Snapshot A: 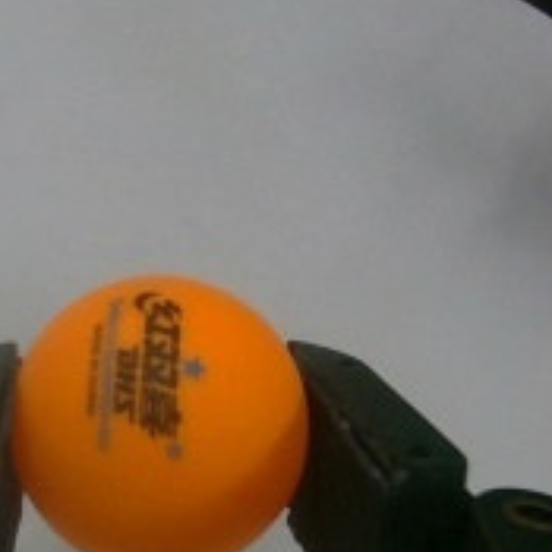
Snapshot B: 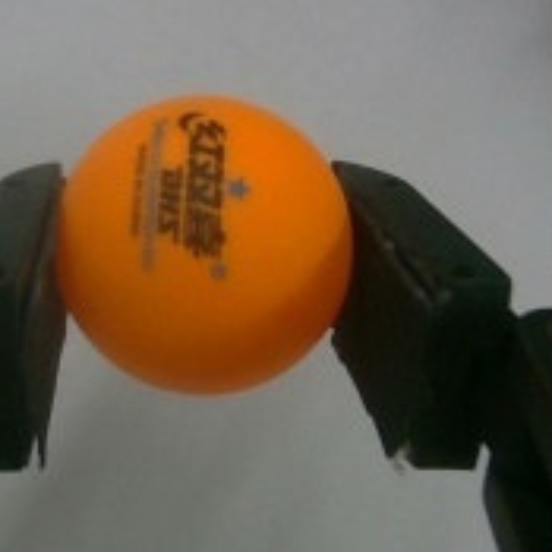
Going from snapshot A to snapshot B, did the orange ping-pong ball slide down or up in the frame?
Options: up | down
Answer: up
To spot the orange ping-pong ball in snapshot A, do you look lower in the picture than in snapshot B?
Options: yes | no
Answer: yes
